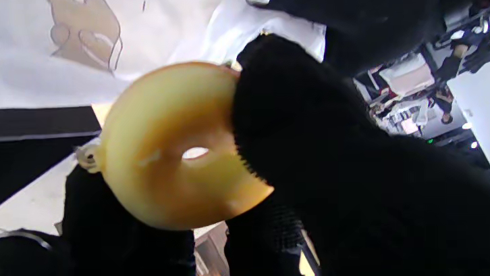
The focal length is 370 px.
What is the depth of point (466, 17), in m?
0.219
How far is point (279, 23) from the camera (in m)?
0.229
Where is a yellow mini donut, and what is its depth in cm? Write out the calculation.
Location: (179, 193)
Edges: (145, 75), (192, 228)
Size in pixels = √((192 - 145)² + (228 - 75)²) = 160 px
Physical size ≈ 4.3 cm
Distance from the camera = focal length · physical size / size in pixels = 370 · 4.3 / 160 = 9.9 cm
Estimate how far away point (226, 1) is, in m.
0.218
